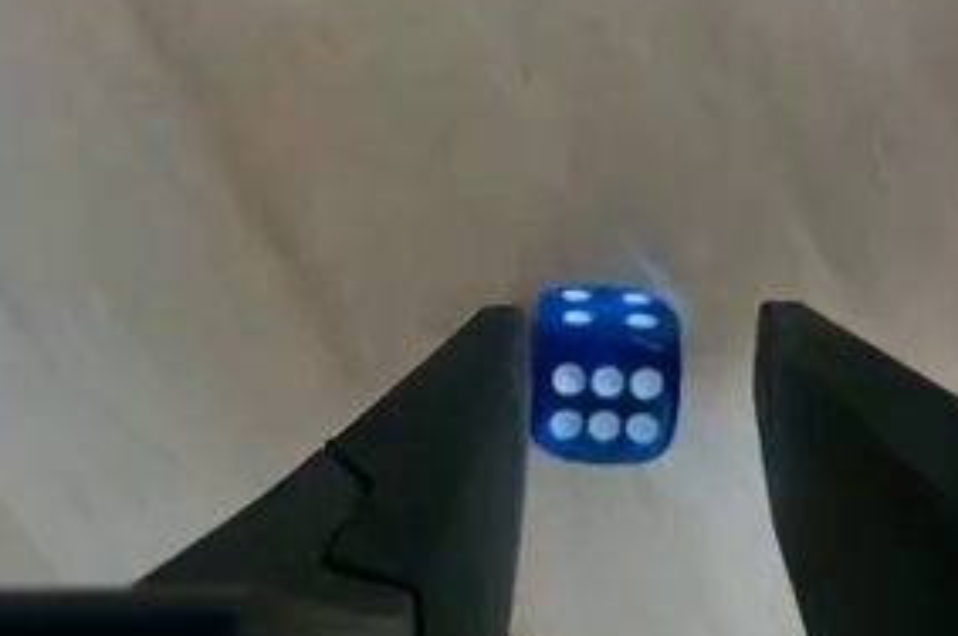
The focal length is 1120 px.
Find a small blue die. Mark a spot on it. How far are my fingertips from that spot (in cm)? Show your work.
Where the fingertips would meet: at (664, 376), depth ≈ 10.9 cm
Small blue die: at (607, 326), depth ≈ 10.9 cm
Ahead = object depth - fingertip depth = 10.9 - 10.9 = 0.0 cm
Right of the fingertips ≈ -0.6 cm
Down from the fingertips ≈ -0.5 cm
Distance = √(ahead² + right² + down²) = √(0.0² + (-0.6)² + (-0.5)²) = 0.8 cm
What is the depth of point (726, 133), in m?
0.11
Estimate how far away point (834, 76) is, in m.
0.11
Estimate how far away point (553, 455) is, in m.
0.11
